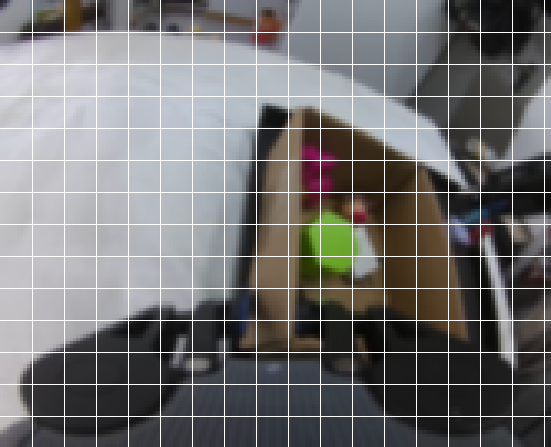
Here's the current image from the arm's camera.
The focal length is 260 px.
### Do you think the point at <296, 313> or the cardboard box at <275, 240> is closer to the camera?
The point at <296, 313>, I think.

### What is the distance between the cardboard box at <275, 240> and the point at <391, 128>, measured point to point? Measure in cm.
The distance is about 49.9 cm.

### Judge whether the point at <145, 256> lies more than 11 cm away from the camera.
Yes

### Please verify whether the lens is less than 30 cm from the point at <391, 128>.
No

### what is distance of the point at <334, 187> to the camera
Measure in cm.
It's roughly 27.7 cm from the lens.

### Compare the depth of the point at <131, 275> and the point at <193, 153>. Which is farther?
The point at <193, 153>, I'd say.

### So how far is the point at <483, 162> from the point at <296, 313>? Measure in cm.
I get 102.2 cm.

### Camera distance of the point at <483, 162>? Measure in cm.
Roughly 69.8 cm.

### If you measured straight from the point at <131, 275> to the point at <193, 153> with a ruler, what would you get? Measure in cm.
roughly 15.9 cm

